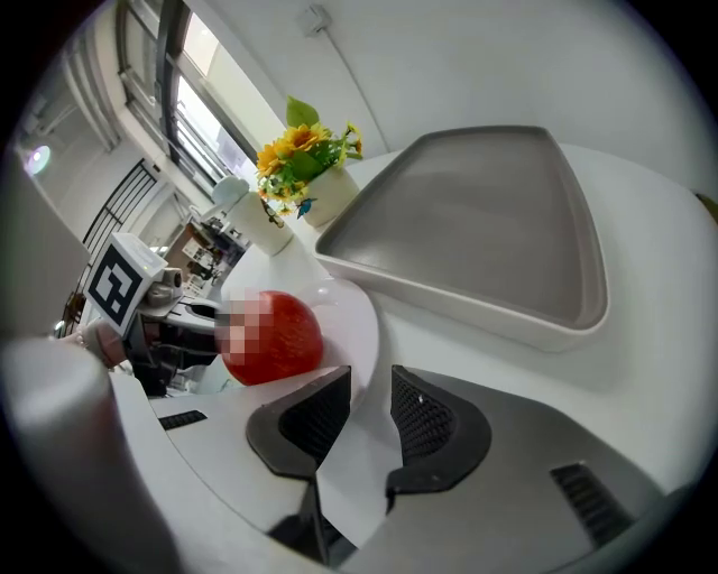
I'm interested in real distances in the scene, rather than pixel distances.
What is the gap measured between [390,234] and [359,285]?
2.48 inches

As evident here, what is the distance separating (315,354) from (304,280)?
0.13 m

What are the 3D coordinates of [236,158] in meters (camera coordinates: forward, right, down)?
(1.229, -1.300, -1.285)

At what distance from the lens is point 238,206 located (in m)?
0.25

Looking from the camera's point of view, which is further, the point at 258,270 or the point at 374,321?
the point at 258,270

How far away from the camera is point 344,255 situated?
0.629ft

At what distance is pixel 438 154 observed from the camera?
23.7 centimetres

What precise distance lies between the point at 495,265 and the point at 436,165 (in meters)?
0.20

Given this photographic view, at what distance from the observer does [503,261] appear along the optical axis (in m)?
0.10

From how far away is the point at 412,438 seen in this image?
74 millimetres

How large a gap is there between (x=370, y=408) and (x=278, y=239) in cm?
33.5

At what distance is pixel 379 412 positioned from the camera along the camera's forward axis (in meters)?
0.10

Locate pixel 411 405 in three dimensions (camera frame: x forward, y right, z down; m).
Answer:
(0.080, 0.025, 0.066)

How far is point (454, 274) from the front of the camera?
0.395 feet

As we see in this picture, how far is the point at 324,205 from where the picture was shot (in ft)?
0.91

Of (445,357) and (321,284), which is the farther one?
(321,284)

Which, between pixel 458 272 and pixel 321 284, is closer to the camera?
pixel 458 272
